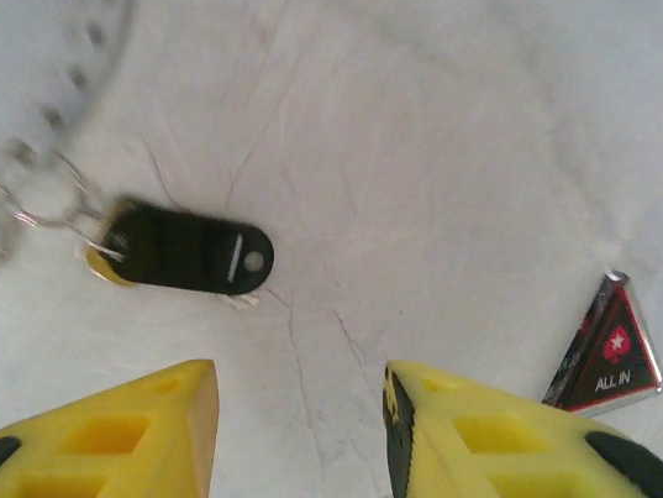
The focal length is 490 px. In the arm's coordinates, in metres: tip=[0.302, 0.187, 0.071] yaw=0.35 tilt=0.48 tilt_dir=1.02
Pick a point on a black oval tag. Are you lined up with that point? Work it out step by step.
Black oval tag: at (188, 251)
Spot straight below the gripper: (226, 291)
Gap right in the picture ≈ -0.011 m
Gap up in the picture ≈ 0.014 m
Picture right, in the arm's axes = (cos(yaw), sin(yaw)) = (cos(0.35), sin(0.35)) = (0.939, 0.343)
Picture up, in the arm's axes = (-sin(yaw), cos(yaw)) = (-0.343, 0.939)
Move = gap right × picture right + gap up × picture up = -0.011 × (0.939, 0.343) + 0.014 × (-0.343, 0.939) = (-0.015, 0.009) m
Goal = tip + move = (0.302, 0.187) + (-0.015, 0.009) = (0.287, 0.196) m
Length of the move = √((-0.015)² + 0.009²) = 0.017 m
Lined up (within 0.02 m)? 0.017 < 0.02, so yes
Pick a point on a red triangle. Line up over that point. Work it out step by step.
Red triangle: at (614, 350)
Spot straight below the gripper: (226, 291)
Gap right in the picture ≈ 0.163 m
Gap up in the picture ≈ -0.046 m
Picture right, in the arm's axes = (cos(yaw), sin(yaw)) = (cos(0.35), sin(0.35)) = (0.939, 0.343)
Picture up, in the arm's axes = (-sin(yaw), cos(yaw)) = (-0.343, 0.939)
Move = gap right × picture right + gap up × picture up = 0.163 × (0.939, 0.343) + (-0.046) × (-0.343, 0.939) = (0.169, 0.013) m
Goal = tip + move = (0.302, 0.187) + (0.169, 0.013) = (0.471, 0.200) m
Length of the move = √(0.169² + 0.013²) = 0.169 m
Lined up to begin with (within 0.02 m)? 0.169 ≥ 0.02, so no
